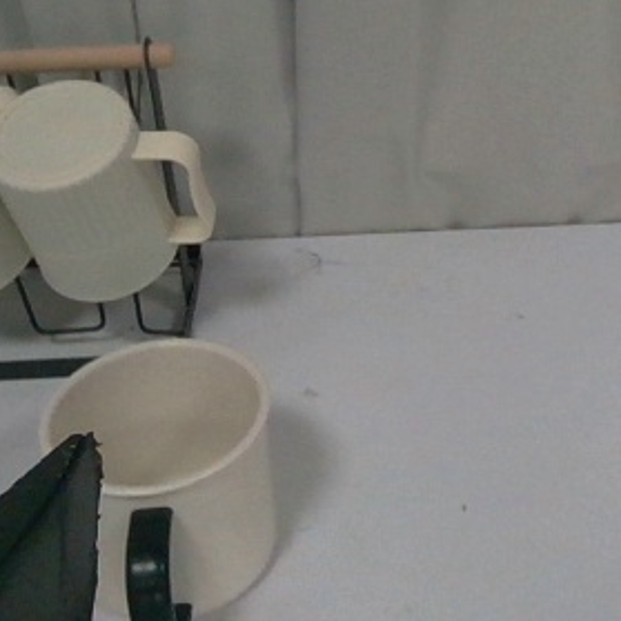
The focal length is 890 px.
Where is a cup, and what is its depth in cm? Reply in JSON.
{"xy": [172, 408], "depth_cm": 42.5}
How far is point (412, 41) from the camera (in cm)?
55.1
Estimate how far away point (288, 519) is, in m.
0.42
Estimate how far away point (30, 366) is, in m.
0.52
